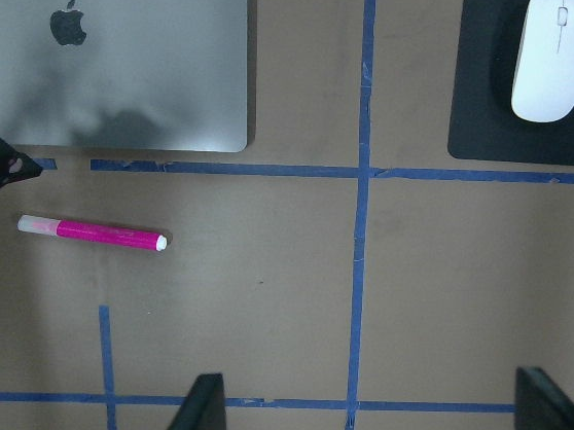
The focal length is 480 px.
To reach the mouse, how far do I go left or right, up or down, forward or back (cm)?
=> 17.4 to the right; 18.1 up; 25.1 forward
